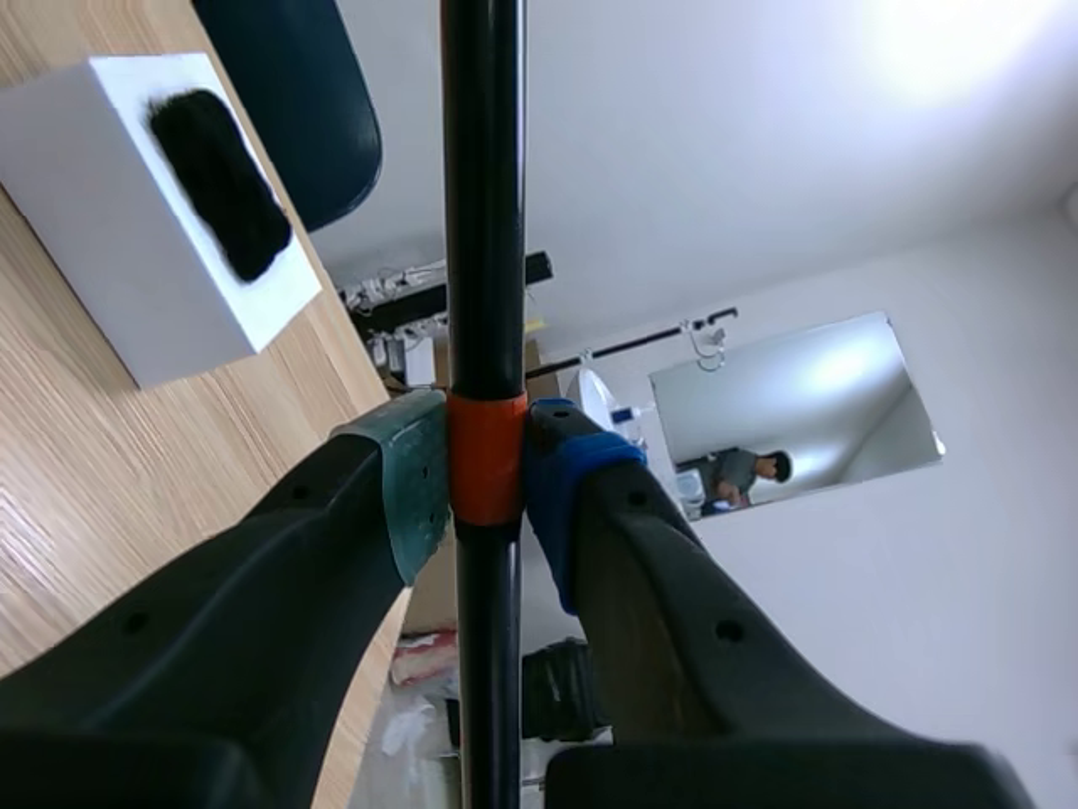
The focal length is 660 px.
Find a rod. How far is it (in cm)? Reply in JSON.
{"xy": [484, 201], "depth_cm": 9.2}
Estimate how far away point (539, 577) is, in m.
2.422
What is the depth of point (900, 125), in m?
1.876
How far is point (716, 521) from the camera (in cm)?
258.7
